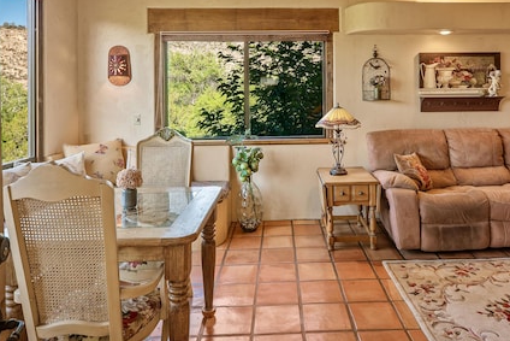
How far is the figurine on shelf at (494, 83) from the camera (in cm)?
446.5
